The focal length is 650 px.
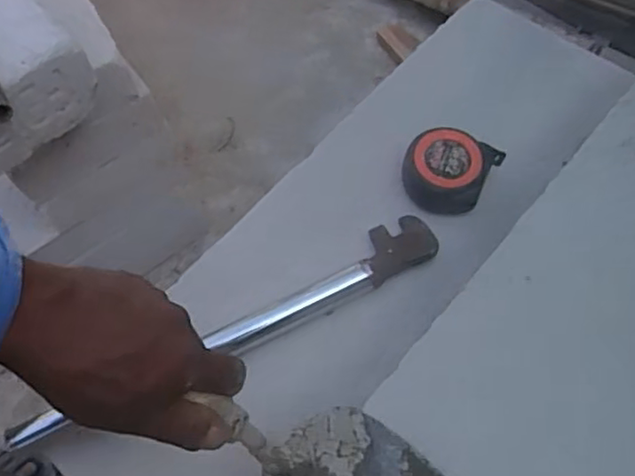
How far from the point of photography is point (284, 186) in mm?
611

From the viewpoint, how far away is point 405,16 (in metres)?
1.310

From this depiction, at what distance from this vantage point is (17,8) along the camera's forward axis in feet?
2.114

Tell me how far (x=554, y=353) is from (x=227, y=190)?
2.691 feet

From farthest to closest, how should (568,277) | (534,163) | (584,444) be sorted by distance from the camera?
(534,163)
(568,277)
(584,444)

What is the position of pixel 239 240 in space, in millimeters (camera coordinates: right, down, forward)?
(-71, 2, 589)

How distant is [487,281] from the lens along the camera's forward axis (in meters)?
0.438

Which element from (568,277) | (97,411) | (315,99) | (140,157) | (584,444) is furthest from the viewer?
(315,99)

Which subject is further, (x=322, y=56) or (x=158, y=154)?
(x=322, y=56)

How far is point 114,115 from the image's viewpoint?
0.804m

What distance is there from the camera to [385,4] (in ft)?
4.362

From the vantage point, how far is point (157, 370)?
1.082 ft

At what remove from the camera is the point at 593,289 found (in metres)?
0.435

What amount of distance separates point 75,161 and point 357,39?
0.711 m

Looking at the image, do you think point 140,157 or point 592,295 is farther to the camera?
point 140,157

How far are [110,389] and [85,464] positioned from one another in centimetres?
20.1

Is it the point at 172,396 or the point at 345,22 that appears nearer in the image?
the point at 172,396

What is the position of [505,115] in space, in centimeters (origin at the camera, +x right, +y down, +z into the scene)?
(17.8, -11.5, 61.7)

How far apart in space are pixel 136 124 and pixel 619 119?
1.903ft

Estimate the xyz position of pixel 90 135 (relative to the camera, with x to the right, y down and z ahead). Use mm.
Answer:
(-276, -125, 794)

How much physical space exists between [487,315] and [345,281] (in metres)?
0.131

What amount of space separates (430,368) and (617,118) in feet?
0.802

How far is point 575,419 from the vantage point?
1.330 feet
